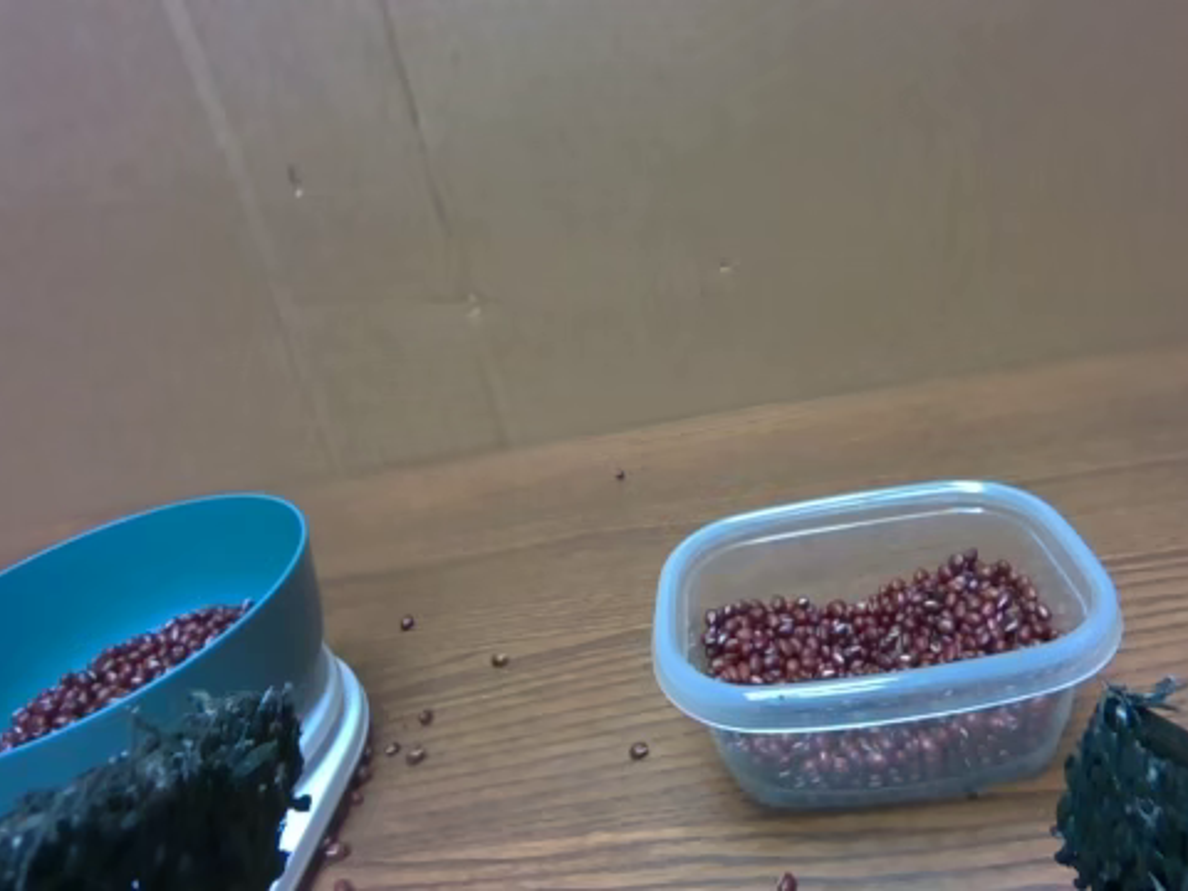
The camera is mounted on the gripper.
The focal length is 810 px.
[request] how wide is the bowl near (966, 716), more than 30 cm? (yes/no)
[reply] No
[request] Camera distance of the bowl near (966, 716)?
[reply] ~26.0 cm
